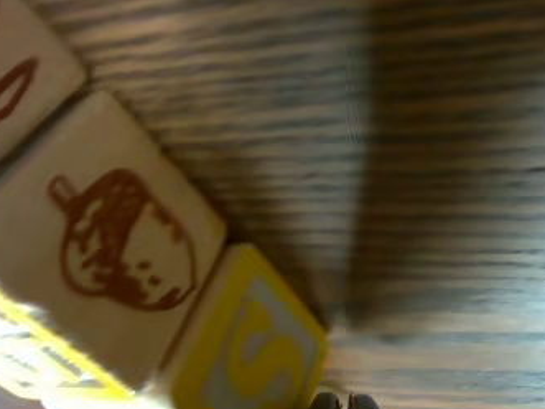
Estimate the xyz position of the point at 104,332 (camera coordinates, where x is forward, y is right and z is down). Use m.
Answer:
(0.070, -0.021, 0.016)

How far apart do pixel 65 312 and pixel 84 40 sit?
3.4cm

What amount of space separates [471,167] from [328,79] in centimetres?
2.0

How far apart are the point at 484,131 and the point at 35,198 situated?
0.052 meters

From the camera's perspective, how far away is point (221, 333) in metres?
0.082

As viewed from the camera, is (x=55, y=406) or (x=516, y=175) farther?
(x=55, y=406)

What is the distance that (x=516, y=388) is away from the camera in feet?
0.306

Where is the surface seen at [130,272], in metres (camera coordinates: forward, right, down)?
(0.073, -0.018, 0.009)

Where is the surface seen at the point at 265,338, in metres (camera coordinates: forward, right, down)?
(0.088, -0.001, 0.022)

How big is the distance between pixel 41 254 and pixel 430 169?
0.156 ft

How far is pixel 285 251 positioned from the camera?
0.290 ft

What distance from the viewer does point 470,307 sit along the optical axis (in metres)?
0.081

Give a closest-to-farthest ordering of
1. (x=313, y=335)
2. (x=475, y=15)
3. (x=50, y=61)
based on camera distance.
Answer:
1. (x=475, y=15)
2. (x=50, y=61)
3. (x=313, y=335)

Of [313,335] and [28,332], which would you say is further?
[313,335]

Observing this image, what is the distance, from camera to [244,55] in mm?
64

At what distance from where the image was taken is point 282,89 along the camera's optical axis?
65 mm

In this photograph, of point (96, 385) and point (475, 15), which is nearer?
point (475, 15)

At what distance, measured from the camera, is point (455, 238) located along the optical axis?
7.2 cm

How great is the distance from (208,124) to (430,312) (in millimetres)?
47

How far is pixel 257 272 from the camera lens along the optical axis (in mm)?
89

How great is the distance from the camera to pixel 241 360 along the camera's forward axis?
0.276ft

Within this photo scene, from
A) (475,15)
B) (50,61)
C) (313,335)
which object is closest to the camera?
(475,15)

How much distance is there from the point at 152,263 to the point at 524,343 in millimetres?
60
